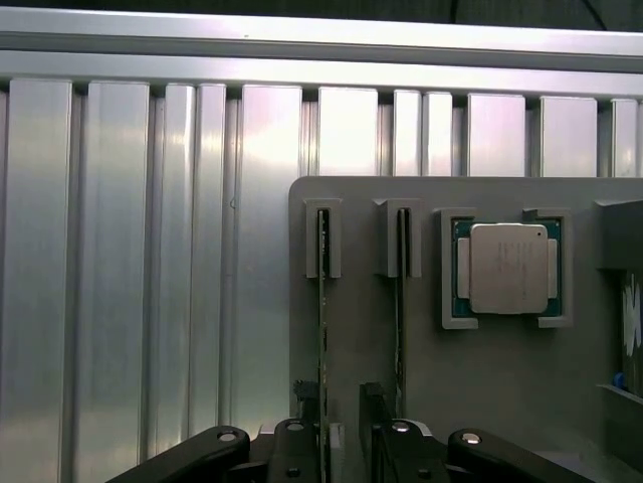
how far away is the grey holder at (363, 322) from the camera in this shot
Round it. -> 20 centimetres
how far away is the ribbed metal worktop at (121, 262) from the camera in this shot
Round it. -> 20 centimetres
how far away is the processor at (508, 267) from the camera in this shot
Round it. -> 19 centimetres
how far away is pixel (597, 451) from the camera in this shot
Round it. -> 20 centimetres
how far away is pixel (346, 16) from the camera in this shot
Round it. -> 106 centimetres
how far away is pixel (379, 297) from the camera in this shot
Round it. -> 20 centimetres
